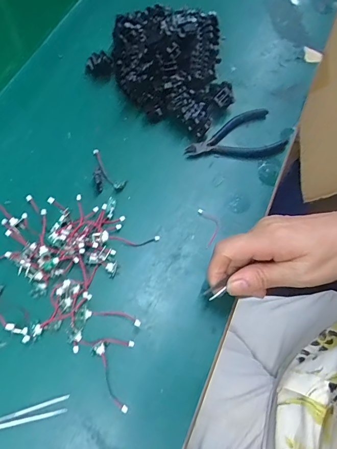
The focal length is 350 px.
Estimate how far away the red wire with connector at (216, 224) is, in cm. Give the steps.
Edges: (199, 208), (209, 246)
Physical size parallel to the image plane: about 4.2 cm
Size in pixels = sqrt((209 - 199)^2 + (246 - 208)^2) = 39 px
Depth = focal length * physical size / size in pixels = 350 * 4.2 / 39 = 37.7 cm
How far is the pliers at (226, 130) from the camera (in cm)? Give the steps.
Edges: (184, 154), (287, 140)
Physical size parallel to the image plane: about 12.2 cm
Size in pixels = sqrt((287 - 184)^2 + (154 - 140)^2) = 104 px
Depth = focal length * physical size / size in pixels = 350 * 12.2 / 104 = 41.1 cm
